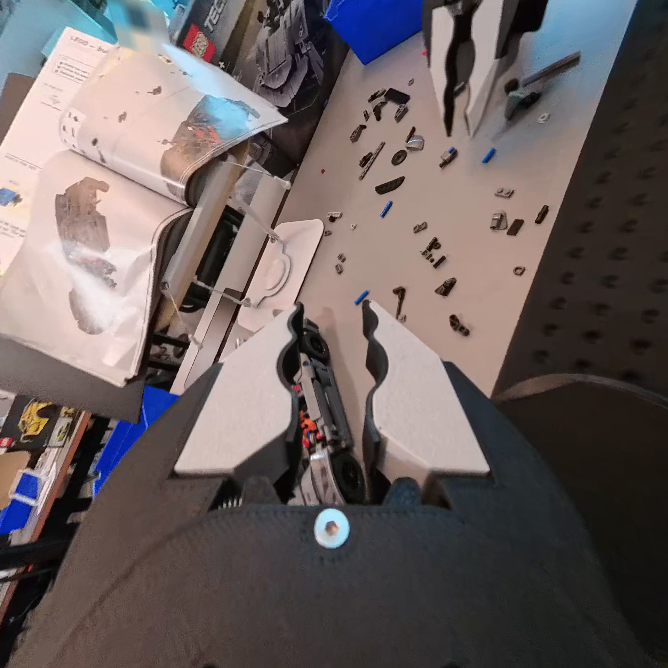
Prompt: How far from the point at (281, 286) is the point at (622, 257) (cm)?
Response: 42.7

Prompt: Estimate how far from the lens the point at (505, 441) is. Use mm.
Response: 68

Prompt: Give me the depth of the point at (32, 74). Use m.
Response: 4.155

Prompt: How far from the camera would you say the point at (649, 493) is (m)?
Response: 0.118

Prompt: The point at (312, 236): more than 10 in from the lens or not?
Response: Yep.

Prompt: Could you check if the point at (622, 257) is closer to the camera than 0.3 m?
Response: Yep.

